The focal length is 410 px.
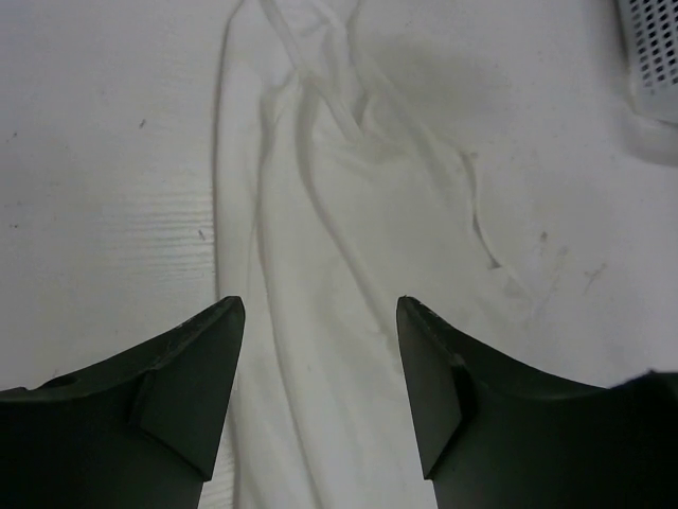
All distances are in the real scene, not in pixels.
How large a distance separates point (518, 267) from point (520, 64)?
0.200 m

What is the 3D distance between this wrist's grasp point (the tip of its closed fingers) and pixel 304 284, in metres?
0.099

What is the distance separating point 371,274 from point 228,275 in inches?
3.74

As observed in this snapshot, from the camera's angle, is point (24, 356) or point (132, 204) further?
point (132, 204)

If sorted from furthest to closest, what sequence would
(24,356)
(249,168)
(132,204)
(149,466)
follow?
(249,168), (132,204), (24,356), (149,466)

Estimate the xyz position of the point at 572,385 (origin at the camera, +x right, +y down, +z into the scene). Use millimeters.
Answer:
(43, 22, 72)

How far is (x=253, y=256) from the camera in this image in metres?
0.236

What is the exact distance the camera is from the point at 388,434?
26.3cm

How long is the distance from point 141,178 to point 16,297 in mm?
78

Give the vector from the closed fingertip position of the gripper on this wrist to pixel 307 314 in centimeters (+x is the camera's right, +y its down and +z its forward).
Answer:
(-0.9, 1.6, 9.7)

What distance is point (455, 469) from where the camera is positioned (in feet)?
0.263

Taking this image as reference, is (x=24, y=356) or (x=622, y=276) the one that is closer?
(x=24, y=356)

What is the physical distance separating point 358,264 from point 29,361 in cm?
18.0

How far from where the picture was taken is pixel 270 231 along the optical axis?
0.242m

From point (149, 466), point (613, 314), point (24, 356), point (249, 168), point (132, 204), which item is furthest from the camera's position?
point (613, 314)

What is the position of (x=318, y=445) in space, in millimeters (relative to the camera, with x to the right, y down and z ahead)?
(-7, 108, 239)

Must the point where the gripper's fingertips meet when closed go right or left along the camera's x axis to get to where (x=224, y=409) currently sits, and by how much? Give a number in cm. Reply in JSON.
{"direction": "left", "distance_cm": 2.8}

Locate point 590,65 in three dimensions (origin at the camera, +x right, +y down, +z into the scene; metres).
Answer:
(0.291, -0.219, 0.458)

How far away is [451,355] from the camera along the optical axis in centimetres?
8.9

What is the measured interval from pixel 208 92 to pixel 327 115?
0.078 meters

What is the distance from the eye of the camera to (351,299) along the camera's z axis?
0.861ft

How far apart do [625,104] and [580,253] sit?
0.754 feet

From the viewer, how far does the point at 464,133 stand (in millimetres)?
338

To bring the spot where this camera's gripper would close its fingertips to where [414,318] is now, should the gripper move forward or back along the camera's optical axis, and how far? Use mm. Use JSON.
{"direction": "back", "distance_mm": 33}

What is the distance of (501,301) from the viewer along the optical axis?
33.2cm

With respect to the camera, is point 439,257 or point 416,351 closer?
point 416,351

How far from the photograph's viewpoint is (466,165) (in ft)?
1.094
